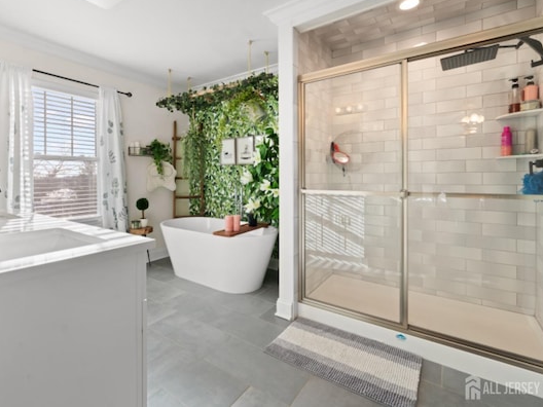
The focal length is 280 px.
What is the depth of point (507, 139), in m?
2.117
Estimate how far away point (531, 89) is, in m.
1.937
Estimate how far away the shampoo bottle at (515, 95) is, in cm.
207.2
